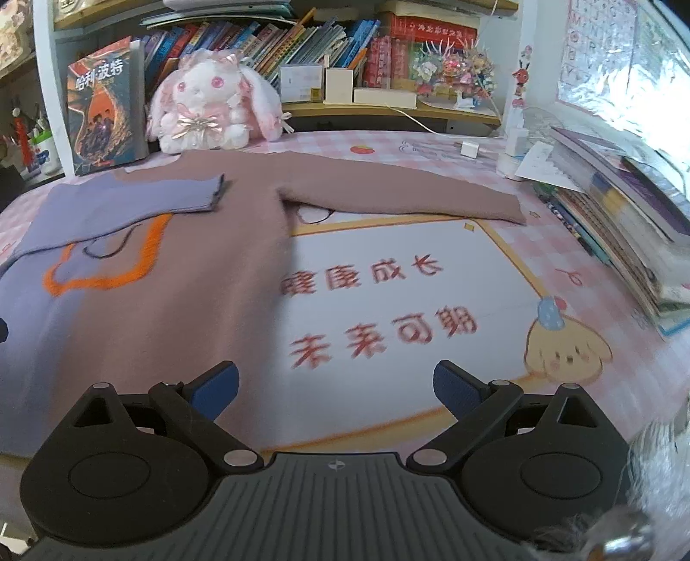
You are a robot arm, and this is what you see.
Can you tell me which is farther away, the bare pink checked mat located at [431, 276] or the brown sleeve located at [401, 194]?
[A] the bare pink checked mat [B] the brown sleeve
=> B
What's the as-the-crow-flies distance from the bare pink checked mat located at [431, 276] to the spot at pixel [196, 186]?
[A] 2.2 in [B] 10.7 in [C] 1.0 in [D] 4.9 in
=> B
Please tell me the depth of the spot at pixel [238, 400] as seen from the camera.
[A] 3.4 in [B] 6.7 in
=> B
What is the direct line distance between the brown sleeve located at [401, 194] and the spot at pixel [112, 53]?
[A] 20.7 in [B] 34.2 in
=> A
How far does the camera sit from the spot at pixel [196, 186]?
[A] 22.8 in [B] 7.5 in [C] 4.3 in [D] 13.1 in
=> D
Length of the straight line joining the spot at pixel [477, 58] and the spot at pixel [588, 290]?
[A] 40.6 in [B] 21.4 in
=> B
closer one? the spot at pixel [417, 89] / the spot at pixel [112, 53]
[A] the spot at pixel [417, 89] [B] the spot at pixel [112, 53]
=> B
How far does the camera sit from the spot at pixel [477, 58]?
[A] 10.0 in [B] 19.6 in [C] 5.1 in
=> B
